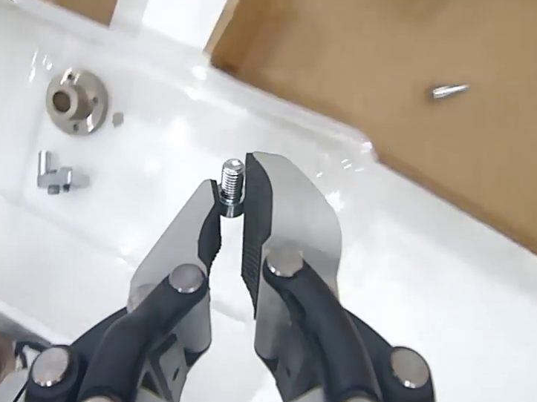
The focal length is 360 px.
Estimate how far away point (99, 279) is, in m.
0.343
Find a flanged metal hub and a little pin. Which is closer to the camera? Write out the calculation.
Flanged metal hub: at (74, 99), depth ≈ 29.2 cm
Little pin: at (447, 91), depth ≈ 24.9 cm
Depths: 24.9 < 29.2
Closer to the camera: little pin
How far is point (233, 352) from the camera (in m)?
0.327
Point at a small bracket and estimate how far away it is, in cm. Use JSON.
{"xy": [54, 173], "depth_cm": 31.9}
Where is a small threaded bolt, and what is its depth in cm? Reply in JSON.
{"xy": [231, 189], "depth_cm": 12.5}
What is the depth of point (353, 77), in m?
0.265
